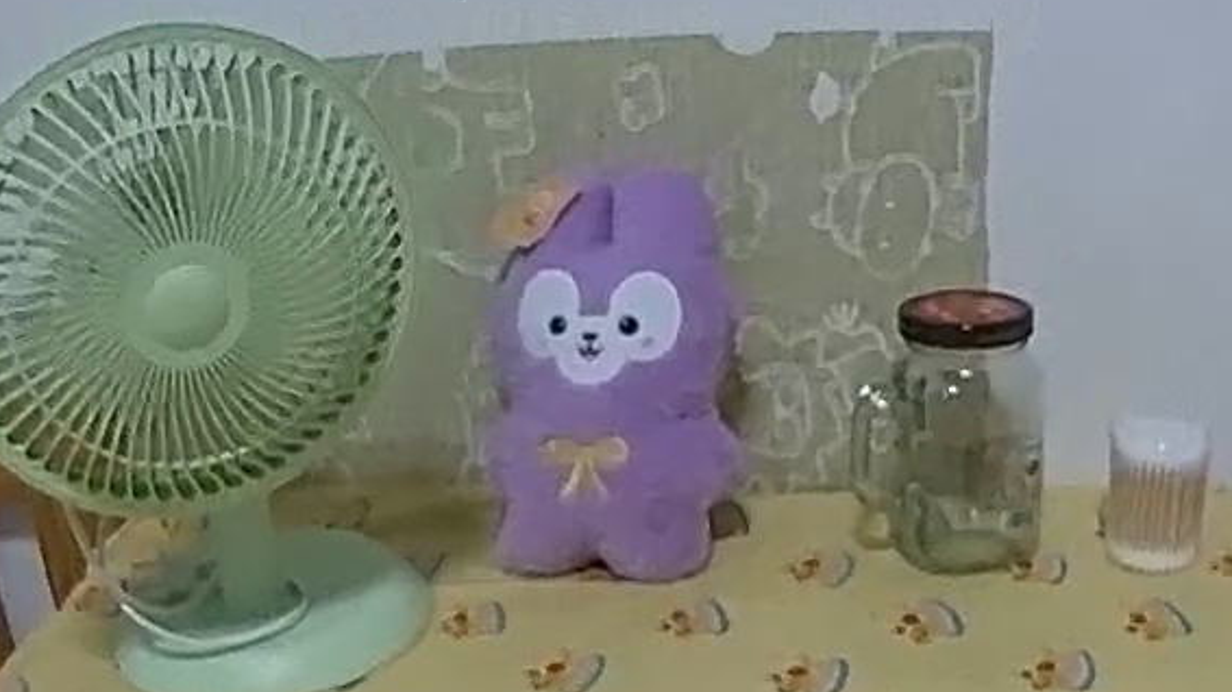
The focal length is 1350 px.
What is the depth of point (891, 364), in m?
0.724
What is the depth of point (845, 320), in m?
0.787
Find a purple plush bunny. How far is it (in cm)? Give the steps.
Location: (619, 453)
Edge pixels: (614, 179), (614, 573)
Size in the image = 573 - 179 = 394 px
True size ≈ 21.8 cm
Depth = focal length · true size / size in the image = 1350 · 21.8 / 394 = 74.7 cm
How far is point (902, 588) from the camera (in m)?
0.701
